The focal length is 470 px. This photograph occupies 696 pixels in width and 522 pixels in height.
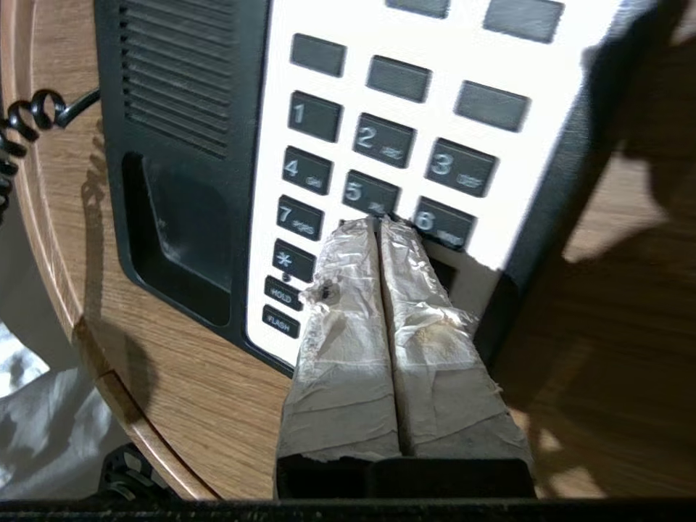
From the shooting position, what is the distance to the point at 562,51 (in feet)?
0.29

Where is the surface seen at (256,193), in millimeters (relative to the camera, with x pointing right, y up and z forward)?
(-27, 20, 135)

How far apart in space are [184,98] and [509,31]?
87 mm

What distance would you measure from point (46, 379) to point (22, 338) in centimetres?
10.6

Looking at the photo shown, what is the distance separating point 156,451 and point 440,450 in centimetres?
24.5

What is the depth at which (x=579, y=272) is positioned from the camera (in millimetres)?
135

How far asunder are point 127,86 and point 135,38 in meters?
0.01

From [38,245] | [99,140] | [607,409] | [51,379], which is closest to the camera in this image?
[607,409]

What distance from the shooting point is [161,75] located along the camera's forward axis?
13.1cm

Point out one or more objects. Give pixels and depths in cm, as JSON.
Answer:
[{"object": "keys", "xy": [370, 193], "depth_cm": 11.9}]

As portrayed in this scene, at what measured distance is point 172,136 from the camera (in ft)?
0.46

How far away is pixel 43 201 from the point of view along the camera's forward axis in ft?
0.81

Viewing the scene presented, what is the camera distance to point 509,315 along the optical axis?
0.12 metres

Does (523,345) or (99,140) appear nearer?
(523,345)

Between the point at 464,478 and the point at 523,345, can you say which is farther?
the point at 523,345

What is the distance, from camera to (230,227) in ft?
0.48

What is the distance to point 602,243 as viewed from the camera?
0.426ft

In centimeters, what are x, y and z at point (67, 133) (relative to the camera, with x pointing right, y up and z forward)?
(-13.7, 6.2, 22.2)
